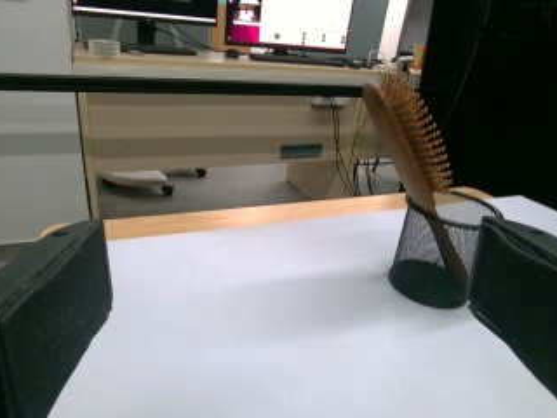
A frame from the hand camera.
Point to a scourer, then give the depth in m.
This image doesn't seem to have a scourer in it.
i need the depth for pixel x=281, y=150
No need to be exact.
Looking through the camera, pixel x=281, y=150 is about 1.7m away.
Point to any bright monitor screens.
x=289, y=23
